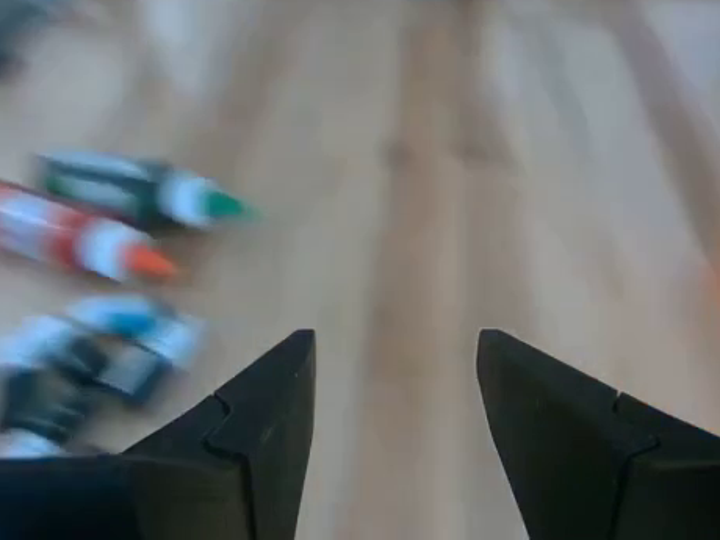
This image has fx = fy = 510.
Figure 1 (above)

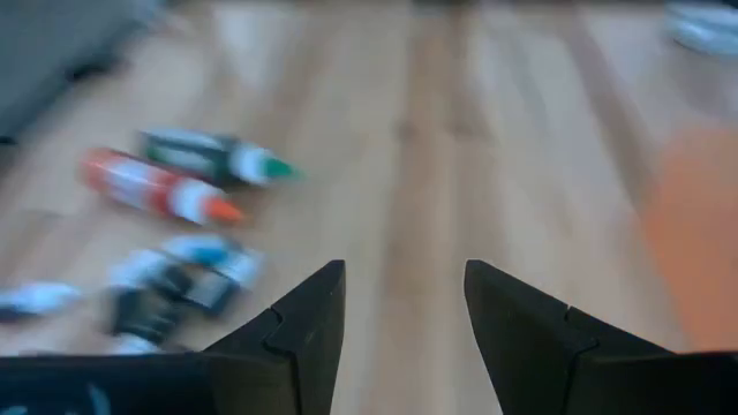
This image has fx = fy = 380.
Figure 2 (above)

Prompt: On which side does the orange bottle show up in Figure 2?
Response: left

